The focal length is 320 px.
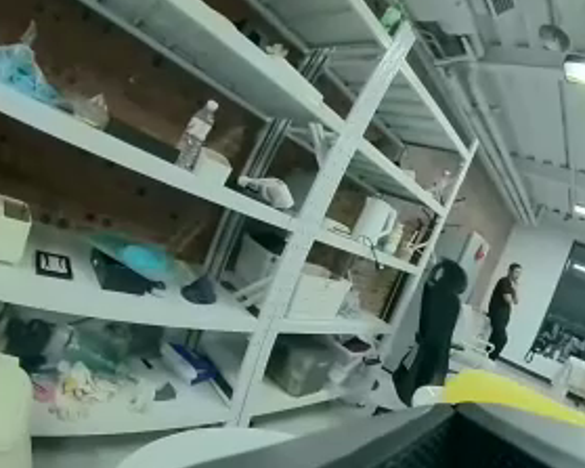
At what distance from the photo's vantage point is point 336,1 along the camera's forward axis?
1117 mm

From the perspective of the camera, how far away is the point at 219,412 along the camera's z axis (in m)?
1.284

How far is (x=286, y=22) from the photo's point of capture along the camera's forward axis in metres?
1.501

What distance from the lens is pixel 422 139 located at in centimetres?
198.0

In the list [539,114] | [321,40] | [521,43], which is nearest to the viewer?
[321,40]

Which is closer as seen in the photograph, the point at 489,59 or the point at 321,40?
the point at 321,40

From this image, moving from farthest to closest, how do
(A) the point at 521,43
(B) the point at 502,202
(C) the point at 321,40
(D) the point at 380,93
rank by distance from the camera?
(B) the point at 502,202, (A) the point at 521,43, (C) the point at 321,40, (D) the point at 380,93

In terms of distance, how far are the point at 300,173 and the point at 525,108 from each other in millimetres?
2243

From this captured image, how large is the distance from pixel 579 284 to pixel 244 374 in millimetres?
5165

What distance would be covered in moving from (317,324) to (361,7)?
1.332 metres

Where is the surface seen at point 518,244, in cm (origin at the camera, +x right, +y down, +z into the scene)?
(364.3, 16.7, 429.1)

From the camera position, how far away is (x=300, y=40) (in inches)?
62.81

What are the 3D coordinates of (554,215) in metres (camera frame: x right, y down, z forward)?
(4.216, -0.362, 3.989)

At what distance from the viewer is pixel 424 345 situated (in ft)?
5.010

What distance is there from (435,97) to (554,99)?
106.7 centimetres

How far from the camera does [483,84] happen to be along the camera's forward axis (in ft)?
7.715

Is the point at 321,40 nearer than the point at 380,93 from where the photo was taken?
No

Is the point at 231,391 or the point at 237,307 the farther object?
the point at 231,391

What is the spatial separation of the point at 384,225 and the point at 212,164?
3.340 feet

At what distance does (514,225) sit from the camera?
4.422 m

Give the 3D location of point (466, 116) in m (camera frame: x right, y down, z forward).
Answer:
(1.415, -1.065, 2.370)

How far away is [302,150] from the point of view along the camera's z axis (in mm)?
1860

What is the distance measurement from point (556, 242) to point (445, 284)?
13.760ft
